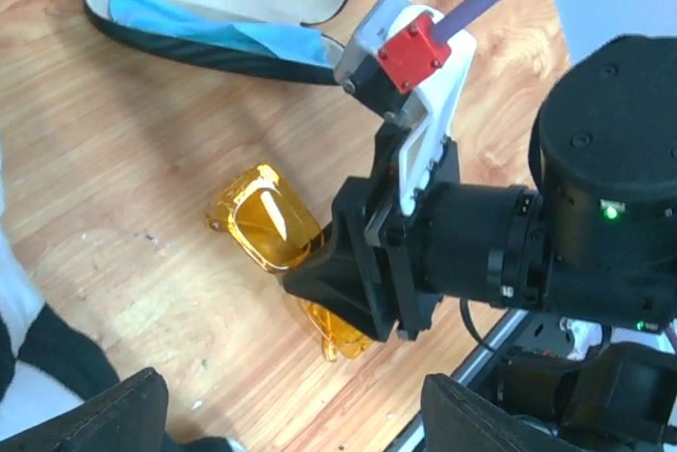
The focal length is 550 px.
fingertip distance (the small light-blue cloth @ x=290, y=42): 24.0 cm
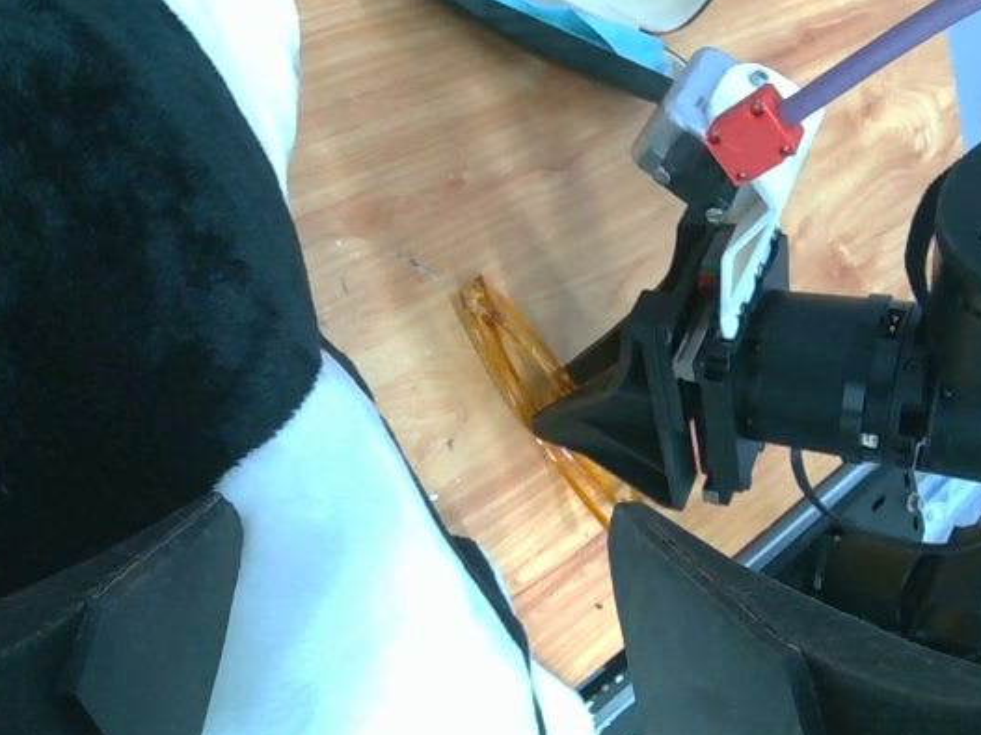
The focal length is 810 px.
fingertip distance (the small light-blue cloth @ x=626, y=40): 29.3 cm
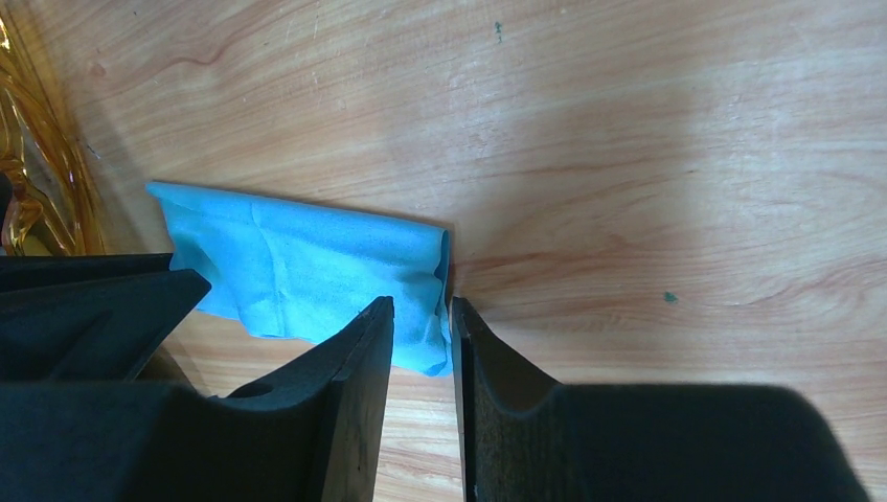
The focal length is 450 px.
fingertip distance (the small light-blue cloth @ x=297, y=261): 5.3 cm
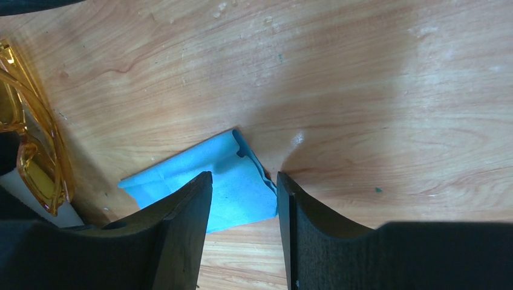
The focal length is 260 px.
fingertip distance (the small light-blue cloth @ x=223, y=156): 1.8 cm
